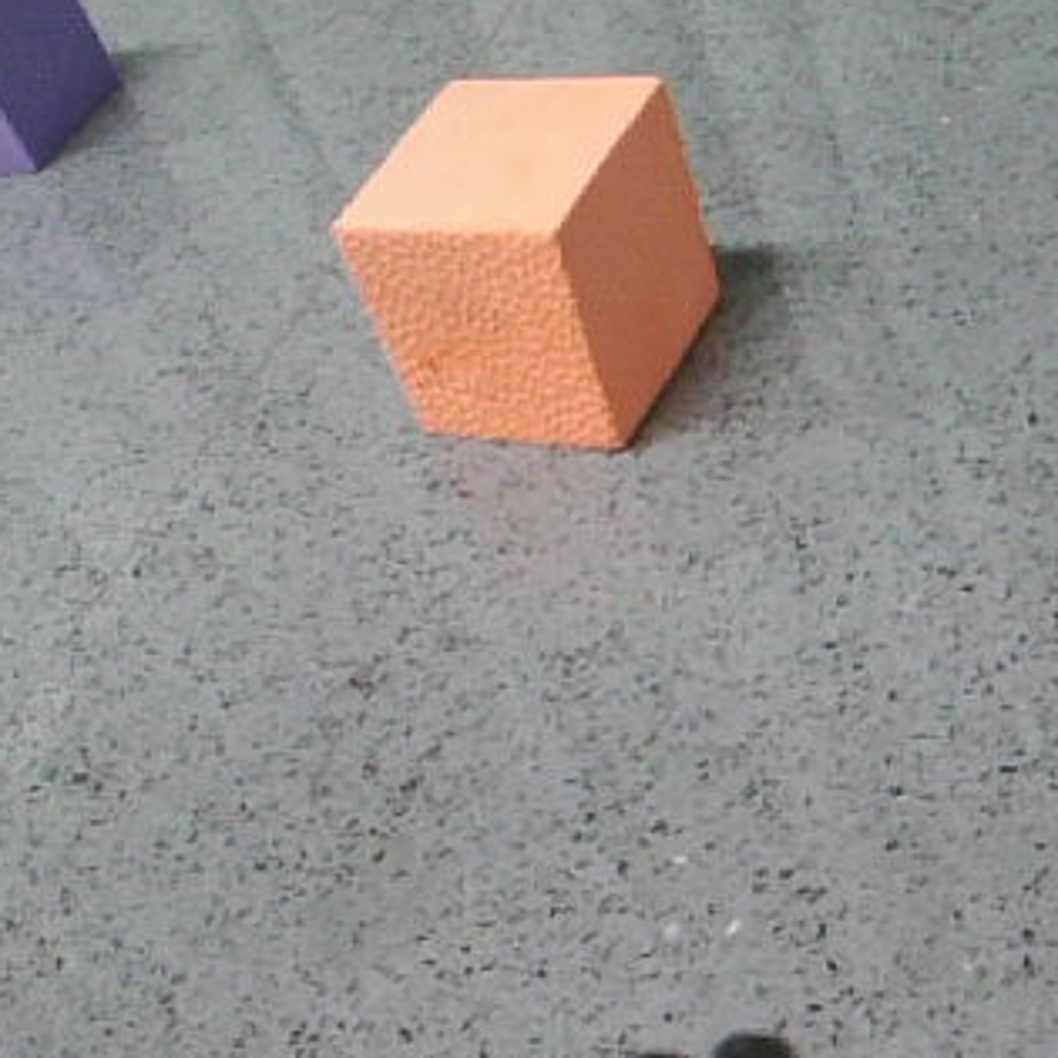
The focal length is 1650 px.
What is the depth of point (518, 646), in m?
0.357
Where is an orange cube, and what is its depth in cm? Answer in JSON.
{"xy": [525, 246], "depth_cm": 35.6}
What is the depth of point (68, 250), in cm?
52.4
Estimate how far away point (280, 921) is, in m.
0.321
